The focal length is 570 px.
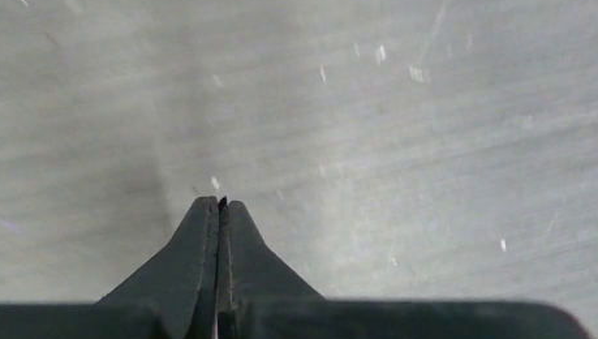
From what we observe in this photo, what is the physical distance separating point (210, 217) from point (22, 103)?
129 millimetres

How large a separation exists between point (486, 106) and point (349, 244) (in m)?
0.08

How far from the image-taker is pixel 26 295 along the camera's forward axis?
0.21m

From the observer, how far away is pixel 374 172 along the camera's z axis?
9.42 inches

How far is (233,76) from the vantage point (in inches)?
8.92

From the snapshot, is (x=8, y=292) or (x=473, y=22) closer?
(x=8, y=292)

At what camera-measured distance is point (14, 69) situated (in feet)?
0.69

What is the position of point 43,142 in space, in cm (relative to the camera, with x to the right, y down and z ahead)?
(-10.2, -1.1, 21.3)

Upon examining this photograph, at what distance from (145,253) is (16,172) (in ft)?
0.20

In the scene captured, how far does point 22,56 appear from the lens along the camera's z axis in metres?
0.21

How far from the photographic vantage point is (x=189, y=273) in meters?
0.09

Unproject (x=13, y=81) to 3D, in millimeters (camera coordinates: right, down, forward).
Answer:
(-113, -35, 210)

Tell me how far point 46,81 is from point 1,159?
0.04 m

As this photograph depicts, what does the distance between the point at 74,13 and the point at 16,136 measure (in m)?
0.05

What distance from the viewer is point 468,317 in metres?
0.04

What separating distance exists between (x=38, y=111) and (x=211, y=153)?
7.1 centimetres

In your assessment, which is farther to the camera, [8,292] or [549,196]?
[549,196]

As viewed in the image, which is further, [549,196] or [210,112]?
[549,196]

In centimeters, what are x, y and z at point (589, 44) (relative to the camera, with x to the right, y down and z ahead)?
(12.3, -5.3, 25.4)

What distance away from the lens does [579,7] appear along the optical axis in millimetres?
253

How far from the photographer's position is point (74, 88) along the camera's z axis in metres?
0.21
